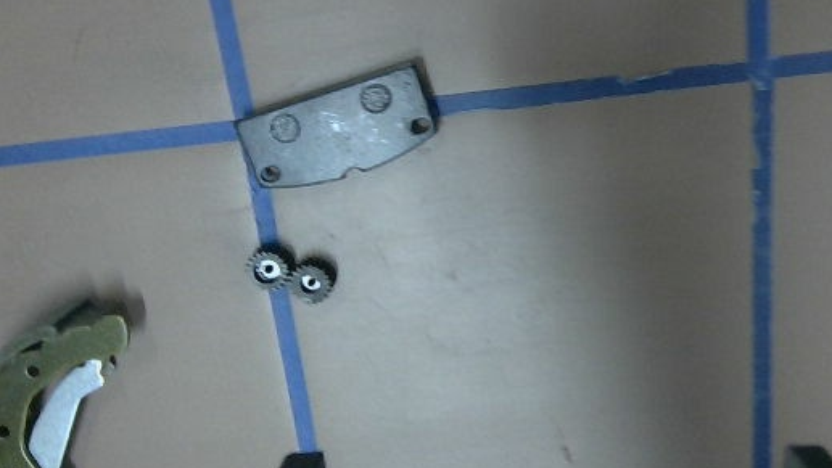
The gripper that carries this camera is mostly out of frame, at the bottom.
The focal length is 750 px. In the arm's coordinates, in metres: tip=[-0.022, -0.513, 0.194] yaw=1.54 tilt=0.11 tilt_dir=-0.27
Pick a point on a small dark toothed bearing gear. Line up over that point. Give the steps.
Small dark toothed bearing gear: pixel (314, 274)
Going straight down, the gripper lands at: (530, 220)
Error right in the picture ≈ -0.106 m
Error up in the picture ≈ -0.023 m
Picture right, in the arm's axes = (cos(yaw), sin(yaw)) = (cos(1.54), sin(1.54)) = (0.031, 1.000)
Picture up, in the arm's axes = (-sin(yaw), cos(yaw)) = (-1.000, 0.031)
Move = error right × picture right + error up × picture up = -0.106 × (0.031, 1.000) + (-0.023) × (-1.000, 0.031) = (0.020, -0.107) m
Target = tip + move = (-0.022, -0.513) + (0.020, -0.107) = (-0.002, -0.620) m
Distance to move = √(0.020² + (-0.107)²) = 0.109 m
Lined up before moving (within 0.02 m)? 0.109 ≥ 0.02, so no
